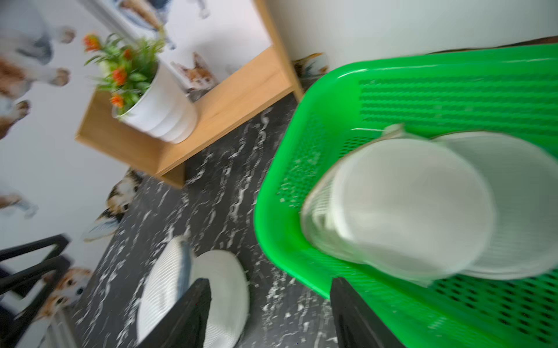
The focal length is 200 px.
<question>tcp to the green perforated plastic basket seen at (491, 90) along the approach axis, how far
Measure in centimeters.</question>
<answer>Approx. 16.6 cm</answer>
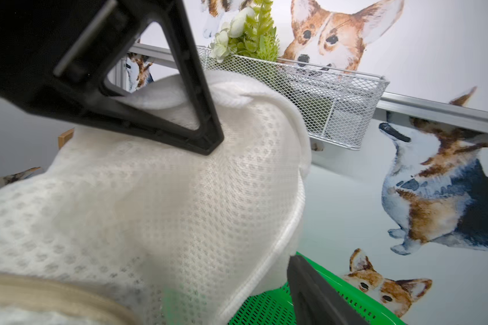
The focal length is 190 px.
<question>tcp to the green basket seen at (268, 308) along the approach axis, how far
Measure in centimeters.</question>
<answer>Approx. 15.9 cm</answer>
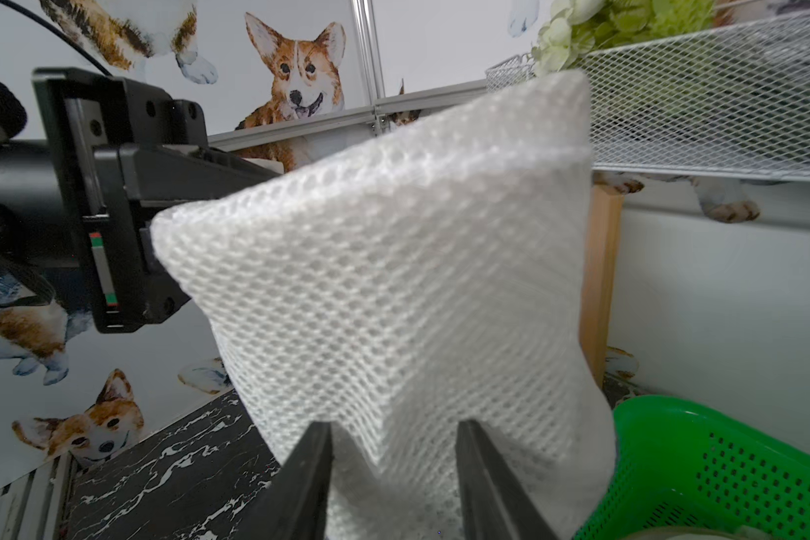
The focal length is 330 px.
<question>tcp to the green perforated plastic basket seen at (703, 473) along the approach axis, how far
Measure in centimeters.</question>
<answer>Approx. 15.4 cm</answer>
